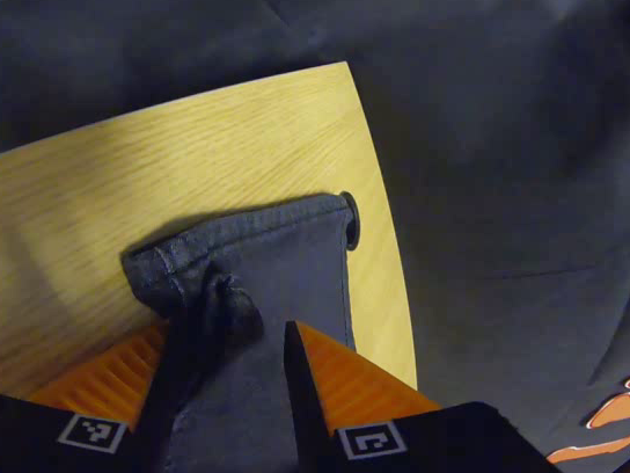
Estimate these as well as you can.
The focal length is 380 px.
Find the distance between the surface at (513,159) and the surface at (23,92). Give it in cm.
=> Around 69.3 cm, point to point.
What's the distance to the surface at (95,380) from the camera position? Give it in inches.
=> The camera is 3.6 in from the surface at (95,380).
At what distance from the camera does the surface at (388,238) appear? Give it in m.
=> The camera is 0.505 m from the surface at (388,238).
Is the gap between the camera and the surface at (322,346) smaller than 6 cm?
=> No.
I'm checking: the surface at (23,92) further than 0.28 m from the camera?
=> Yes.
